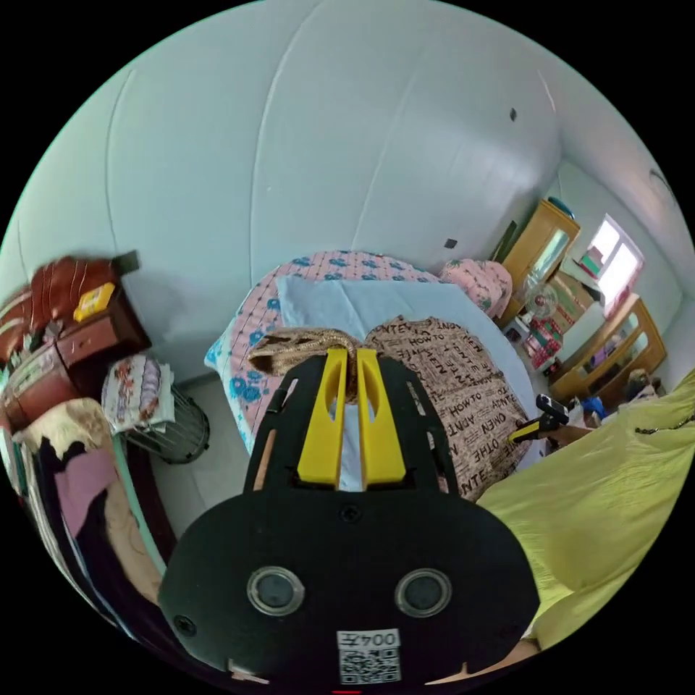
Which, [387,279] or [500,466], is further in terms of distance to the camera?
[387,279]

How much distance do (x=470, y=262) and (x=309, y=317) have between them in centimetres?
238.5

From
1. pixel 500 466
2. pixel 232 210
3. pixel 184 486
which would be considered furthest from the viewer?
pixel 184 486

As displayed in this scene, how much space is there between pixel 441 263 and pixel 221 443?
3.08 metres

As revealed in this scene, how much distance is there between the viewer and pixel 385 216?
4.519 ft

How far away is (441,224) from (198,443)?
2.98 metres

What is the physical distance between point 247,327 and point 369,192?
3.923ft

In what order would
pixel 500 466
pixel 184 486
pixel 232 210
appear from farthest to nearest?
1. pixel 184 486
2. pixel 232 210
3. pixel 500 466

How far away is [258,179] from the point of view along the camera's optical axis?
2.512 feet

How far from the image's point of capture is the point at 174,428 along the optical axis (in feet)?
3.14

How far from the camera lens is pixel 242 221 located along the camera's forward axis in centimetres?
90.9

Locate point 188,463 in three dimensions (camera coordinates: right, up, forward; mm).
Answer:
(-1256, -865, 1169)

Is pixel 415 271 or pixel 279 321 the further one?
pixel 415 271

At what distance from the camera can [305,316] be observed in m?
0.89

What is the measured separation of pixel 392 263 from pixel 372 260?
0.18 m

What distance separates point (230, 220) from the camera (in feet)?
2.83

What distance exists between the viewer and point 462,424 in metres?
0.75

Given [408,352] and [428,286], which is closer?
[408,352]

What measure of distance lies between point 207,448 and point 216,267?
135.1cm

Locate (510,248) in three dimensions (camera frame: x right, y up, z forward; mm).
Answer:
(3149, 2036, 2925)

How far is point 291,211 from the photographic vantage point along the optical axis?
1.02 meters

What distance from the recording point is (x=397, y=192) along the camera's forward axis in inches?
48.62

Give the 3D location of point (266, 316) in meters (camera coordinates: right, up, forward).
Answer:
(-0.366, 0.167, 0.862)
